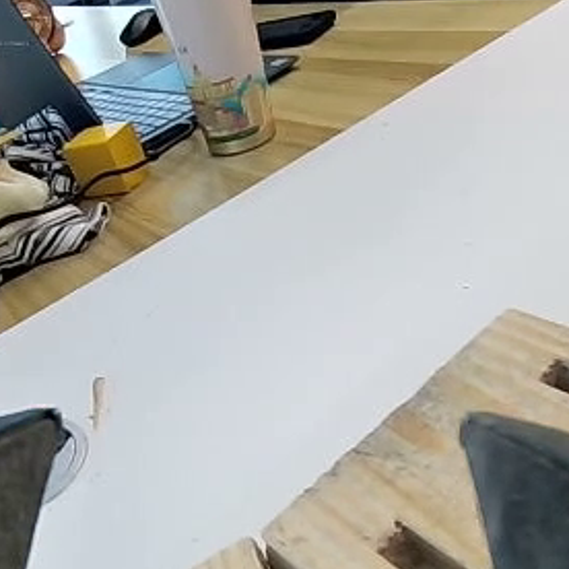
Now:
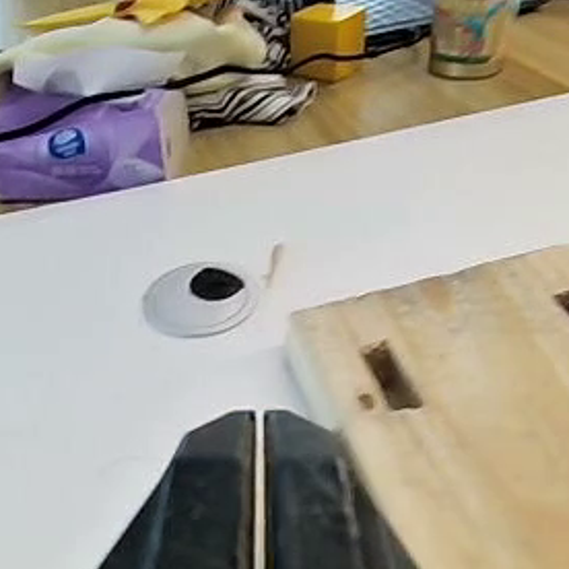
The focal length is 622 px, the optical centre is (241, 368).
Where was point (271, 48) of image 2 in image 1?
[55, 182]
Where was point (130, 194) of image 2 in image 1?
out of view
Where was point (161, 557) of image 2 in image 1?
on the gripper
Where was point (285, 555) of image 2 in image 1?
on the gripper
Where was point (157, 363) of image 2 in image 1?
out of view
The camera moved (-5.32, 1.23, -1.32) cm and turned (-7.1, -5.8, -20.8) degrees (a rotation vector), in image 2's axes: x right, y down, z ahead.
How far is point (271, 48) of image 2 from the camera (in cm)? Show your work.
Same point in image 1: (55, 182)
Lens distortion: small
Without the rotation = (55, 182) rotated by (7.1, 5.8, 20.8) degrees = (207, 55)
Shift in x = 207 - 271 = -64 px
Pixels from centre = 207 - 241 = -34 px
Depth = (focal length × move right - pixels from centre × move ahead) / shift = (622 × (-5.32) - (-34) × (-1.32)) / (-64) = (-3309.04 - 44.88) / (-64) = -3353.92 / (-64) = 52.4 cm
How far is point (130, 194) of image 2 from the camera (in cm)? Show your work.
Same point in image 1: out of view, so can't triangulate
Estimated depth ≈ 38.9 cm
